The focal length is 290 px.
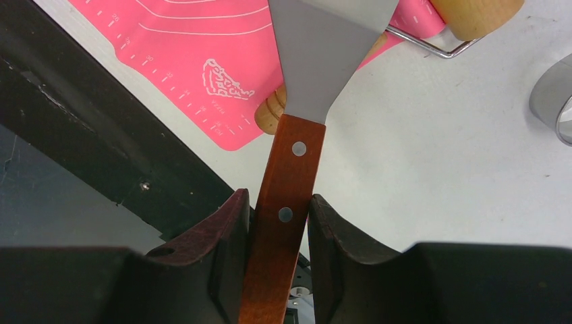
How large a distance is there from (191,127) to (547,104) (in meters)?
0.296

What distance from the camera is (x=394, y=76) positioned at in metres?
0.237

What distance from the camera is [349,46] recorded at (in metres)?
0.136

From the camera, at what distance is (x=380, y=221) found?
1.136 ft

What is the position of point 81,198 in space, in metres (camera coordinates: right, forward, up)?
(-0.239, 0.343, -0.044)

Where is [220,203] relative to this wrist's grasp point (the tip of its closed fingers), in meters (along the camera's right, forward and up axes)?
(-0.071, 0.192, -0.031)

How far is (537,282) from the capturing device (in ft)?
0.101

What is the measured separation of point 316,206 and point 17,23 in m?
0.274

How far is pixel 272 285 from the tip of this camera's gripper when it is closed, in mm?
42

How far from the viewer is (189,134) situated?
28.2cm

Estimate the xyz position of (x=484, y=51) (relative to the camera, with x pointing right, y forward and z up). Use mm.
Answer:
(153, 220, 83)

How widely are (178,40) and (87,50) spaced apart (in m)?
0.079

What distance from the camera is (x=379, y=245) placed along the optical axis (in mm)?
80

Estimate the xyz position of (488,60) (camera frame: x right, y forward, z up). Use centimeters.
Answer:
(15.8, 22.4, 7.8)

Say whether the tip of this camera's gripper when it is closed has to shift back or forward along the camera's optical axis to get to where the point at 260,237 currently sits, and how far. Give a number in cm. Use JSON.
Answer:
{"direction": "back", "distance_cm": 2.1}

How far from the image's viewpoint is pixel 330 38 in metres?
0.134

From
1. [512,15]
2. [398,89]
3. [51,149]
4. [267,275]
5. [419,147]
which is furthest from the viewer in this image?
[51,149]

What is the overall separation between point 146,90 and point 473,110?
0.285m

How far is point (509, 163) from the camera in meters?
0.282

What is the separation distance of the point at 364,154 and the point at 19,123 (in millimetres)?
336

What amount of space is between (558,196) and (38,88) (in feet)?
1.699

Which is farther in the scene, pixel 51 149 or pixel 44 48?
pixel 51 149

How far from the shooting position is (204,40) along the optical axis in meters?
0.225

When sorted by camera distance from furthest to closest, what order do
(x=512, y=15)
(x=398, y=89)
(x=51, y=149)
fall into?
1. (x=51, y=149)
2. (x=398, y=89)
3. (x=512, y=15)

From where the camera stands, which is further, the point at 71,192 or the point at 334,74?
the point at 71,192

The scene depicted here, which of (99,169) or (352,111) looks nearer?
(352,111)

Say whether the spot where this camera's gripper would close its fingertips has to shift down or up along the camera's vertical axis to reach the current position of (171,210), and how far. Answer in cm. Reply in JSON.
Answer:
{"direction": "down", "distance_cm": 4.0}
